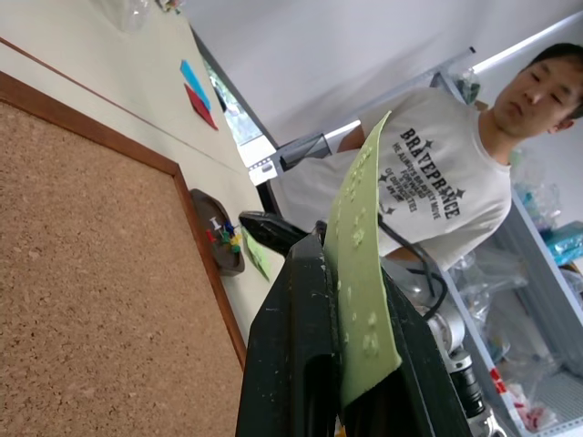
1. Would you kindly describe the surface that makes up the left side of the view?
It is a brown cork board with a wooden frame, next to a pale tabletop.
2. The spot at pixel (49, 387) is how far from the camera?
about 13.5 cm
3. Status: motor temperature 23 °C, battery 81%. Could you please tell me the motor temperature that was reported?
23 °C
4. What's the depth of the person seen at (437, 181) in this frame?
about 87.2 cm
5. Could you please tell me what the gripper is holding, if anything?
A light green strip with small raised bumps
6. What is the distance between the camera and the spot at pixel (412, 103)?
about 91.5 cm
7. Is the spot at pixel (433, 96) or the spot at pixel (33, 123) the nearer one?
the spot at pixel (33, 123)
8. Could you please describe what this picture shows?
A tilted view from a black gripper with a light green strip between its jaws, with a framed cork board on a pale table and a person in a white printed T-shirt standing near shelves of plastic bags.
